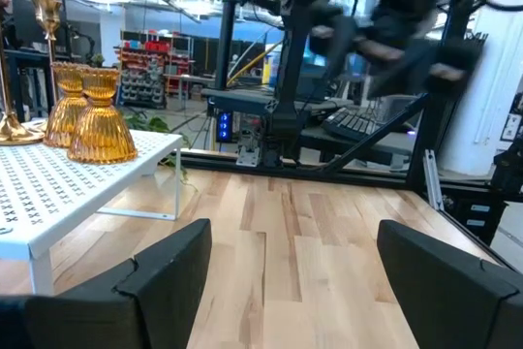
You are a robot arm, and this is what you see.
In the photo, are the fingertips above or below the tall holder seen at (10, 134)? below
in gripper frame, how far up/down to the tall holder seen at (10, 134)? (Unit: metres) down: 0.027 m
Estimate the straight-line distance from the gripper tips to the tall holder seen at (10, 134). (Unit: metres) about 0.446 m
